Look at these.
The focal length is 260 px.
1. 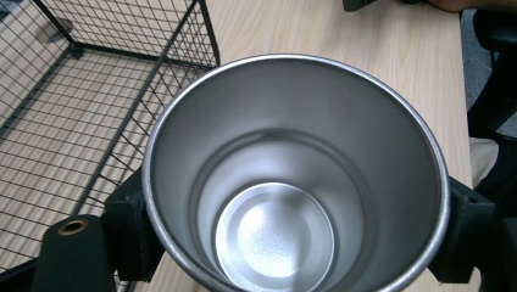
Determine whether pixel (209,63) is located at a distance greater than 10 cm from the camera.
yes
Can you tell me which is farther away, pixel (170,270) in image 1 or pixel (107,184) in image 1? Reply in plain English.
Pixel (107,184) in image 1.
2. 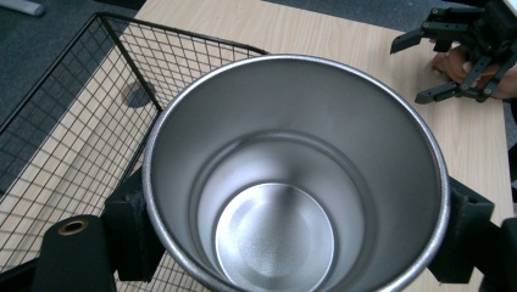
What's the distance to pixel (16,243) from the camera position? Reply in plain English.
Close to 29.8 cm.
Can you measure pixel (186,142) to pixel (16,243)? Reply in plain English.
Approximately 35.2 cm.
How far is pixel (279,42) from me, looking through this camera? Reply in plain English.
Approximately 43.1 cm.
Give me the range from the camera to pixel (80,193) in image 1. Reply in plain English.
I'd estimate 24.8 cm.
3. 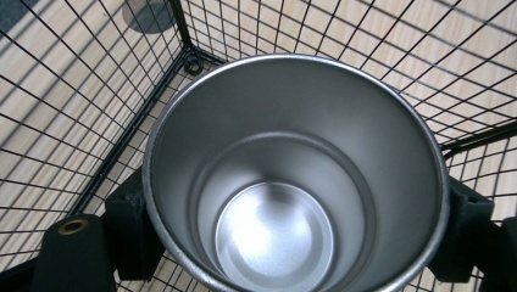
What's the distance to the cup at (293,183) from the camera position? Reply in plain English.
Depth: 12.0 cm.
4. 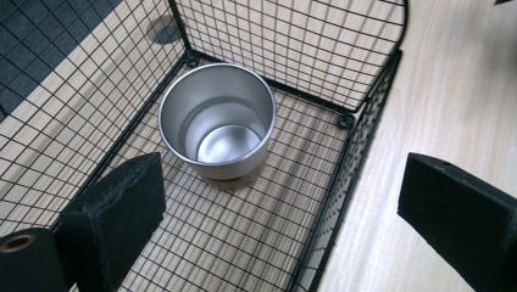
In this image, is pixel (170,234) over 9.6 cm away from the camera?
yes
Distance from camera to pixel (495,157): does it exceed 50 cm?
no
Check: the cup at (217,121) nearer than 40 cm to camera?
yes
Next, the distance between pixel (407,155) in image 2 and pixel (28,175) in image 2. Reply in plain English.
Roughly 42.6 cm.
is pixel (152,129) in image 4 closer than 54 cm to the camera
yes
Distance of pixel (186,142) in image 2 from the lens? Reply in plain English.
It's 7.9 cm away.
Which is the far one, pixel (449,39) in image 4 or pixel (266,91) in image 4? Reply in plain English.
I think pixel (449,39) in image 4.
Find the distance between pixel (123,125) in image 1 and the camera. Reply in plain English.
Around 15.9 cm.
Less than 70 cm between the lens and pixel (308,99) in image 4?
yes
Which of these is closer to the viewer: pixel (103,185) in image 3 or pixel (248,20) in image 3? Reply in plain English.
Pixel (103,185) in image 3, it seems.
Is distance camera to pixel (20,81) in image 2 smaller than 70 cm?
no
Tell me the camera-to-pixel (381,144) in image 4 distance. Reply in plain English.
Close to 26.2 cm.
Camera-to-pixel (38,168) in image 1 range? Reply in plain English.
Looks like 26.2 cm.
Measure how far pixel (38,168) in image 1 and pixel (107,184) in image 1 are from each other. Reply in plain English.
~7.9 cm
